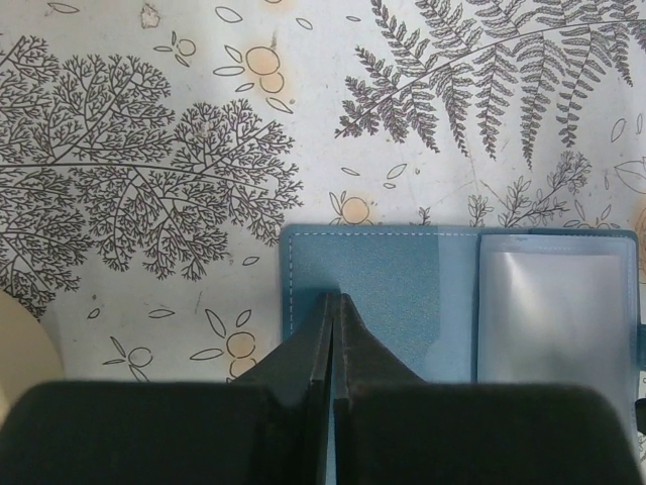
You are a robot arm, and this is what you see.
### Tell me the distance from the viewpoint to the surface at [309, 221].
about 15.2 centimetres

### From the camera's point of view, which is nearer: the surface at [473, 291] or the surface at [155, 352]?
the surface at [155, 352]

### Does the camera see the surface at [544, 60] from a shorter distance than the surface at [89, 112]? True or false?
false

### I want to know how far the surface at [582, 382] is from the camera.
about 16.0 centimetres

